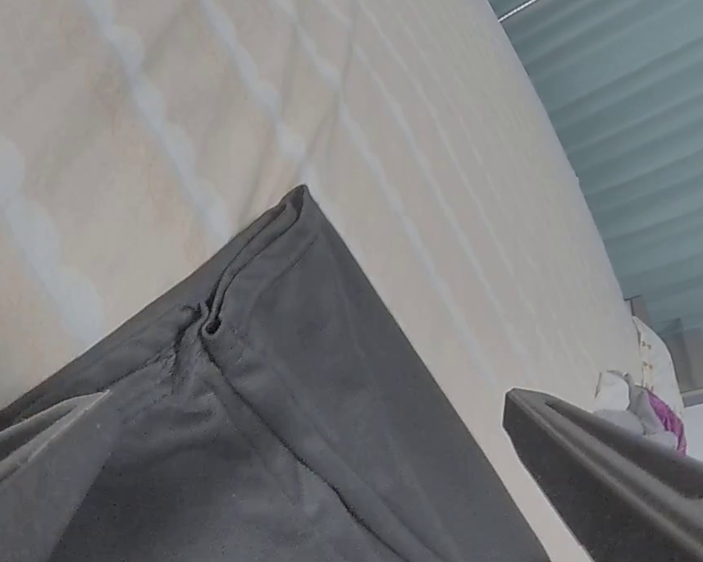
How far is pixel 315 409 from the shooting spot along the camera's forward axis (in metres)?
0.194

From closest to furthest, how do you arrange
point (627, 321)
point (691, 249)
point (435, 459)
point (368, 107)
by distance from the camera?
point (435, 459), point (368, 107), point (627, 321), point (691, 249)

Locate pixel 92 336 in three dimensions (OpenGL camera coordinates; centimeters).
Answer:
(-9.1, -2.3, -13.7)

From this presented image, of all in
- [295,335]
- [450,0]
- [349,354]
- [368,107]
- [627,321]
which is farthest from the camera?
[627,321]

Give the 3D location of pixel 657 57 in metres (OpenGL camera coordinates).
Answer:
(1.116, 0.731, -1.198)

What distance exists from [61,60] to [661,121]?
1796 millimetres

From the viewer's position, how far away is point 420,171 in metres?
0.367

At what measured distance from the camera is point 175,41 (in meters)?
0.190

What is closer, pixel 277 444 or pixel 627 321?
pixel 277 444

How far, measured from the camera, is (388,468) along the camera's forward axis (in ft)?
0.736

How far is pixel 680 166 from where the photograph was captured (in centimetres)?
136.4

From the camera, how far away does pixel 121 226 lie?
0.508 feet

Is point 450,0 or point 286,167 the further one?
point 450,0

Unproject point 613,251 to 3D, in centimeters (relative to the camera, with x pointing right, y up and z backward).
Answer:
(112.3, 8.8, -168.0)

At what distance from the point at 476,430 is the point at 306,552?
0.194 m

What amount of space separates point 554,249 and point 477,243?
349 millimetres

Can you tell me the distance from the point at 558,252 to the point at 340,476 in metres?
0.648

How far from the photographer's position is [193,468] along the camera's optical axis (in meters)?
0.146

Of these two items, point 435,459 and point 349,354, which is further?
point 435,459

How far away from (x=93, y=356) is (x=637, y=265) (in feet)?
6.640

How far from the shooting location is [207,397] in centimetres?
15.4

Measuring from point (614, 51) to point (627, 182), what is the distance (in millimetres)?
509

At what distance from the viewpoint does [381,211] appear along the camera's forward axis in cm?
30.2
